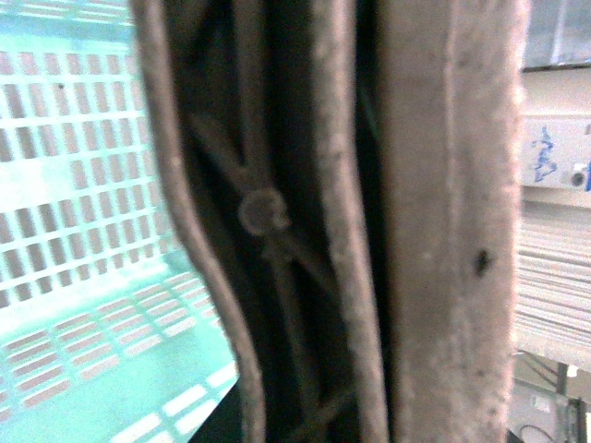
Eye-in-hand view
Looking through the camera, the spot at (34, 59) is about 23.4cm away.
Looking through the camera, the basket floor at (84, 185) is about 27.2cm away.
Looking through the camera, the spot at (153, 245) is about 32.3cm away.
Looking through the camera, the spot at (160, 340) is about 26.5cm away.
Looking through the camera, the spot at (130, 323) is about 27.8cm away.
